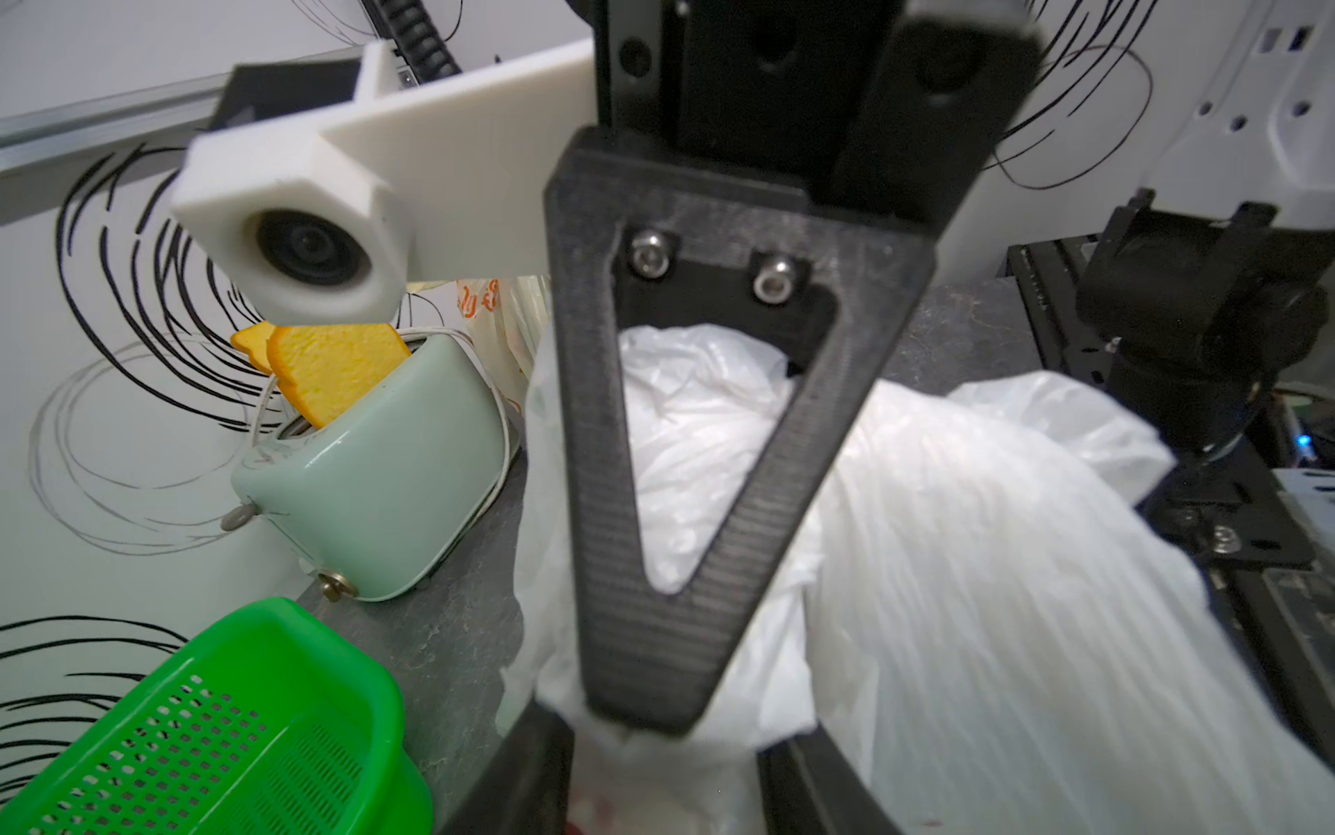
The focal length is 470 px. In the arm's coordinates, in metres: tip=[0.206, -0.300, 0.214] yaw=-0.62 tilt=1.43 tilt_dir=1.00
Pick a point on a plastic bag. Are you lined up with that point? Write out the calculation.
Plastic bag: at (1036, 691)
Going straight down, the gripper lands at: (664, 685)
Gap right in the image ≈ 0.061 m
Gap up in the image ≈ -0.013 m
Image right, in the arm's axes = (cos(yaw), sin(yaw)) = (cos(-0.62), sin(-0.62)) = (0.814, -0.581)
Image up, in the arm's axes = (-sin(yaw), cos(yaw)) = (0.581, 0.814)
Move = gap right · image right + gap up · image up = 0.061 · (0.814, -0.581) + (-0.013) · (0.581, 0.814) = (0.042, -0.046) m
Goal = tip + move = (0.206, -0.300) + (0.042, -0.046) = (0.248, -0.346) m
Length of the move = √(0.042² + (-0.046)²) = 0.062 m
Lined up (within 0.02 m)? 0.062 ≥ 0.02, so no
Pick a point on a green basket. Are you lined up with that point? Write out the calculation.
Green basket: at (257, 737)
Going straight down, the gripper lands at: (664, 685)
Gap right in the image ≈ -0.393 m
Gap up in the image ≈ 0.114 m (measured parallel to the ground, though from here the point appears below the landing spot)
Image right, in the arm's axes = (cos(yaw), sin(yaw)) = (cos(-0.62), sin(-0.62)) = (0.814, -0.581)
Image up, in the arm's axes = (-sin(yaw), cos(yaw)) = (0.581, 0.814)
Move = gap right · image right + gap up · image up = -0.393 · (0.814, -0.581) + 0.114 · (0.581, 0.814) = (-0.254, 0.321) m
Goal = tip + move = (0.206, -0.300) + (-0.254, 0.321) = (-0.048, 0.021) m
Length of the move = √((-0.254)² + 0.321²) = 0.409 m
Lined up (within 0.02 m)? 0.409 ≥ 0.02, so no
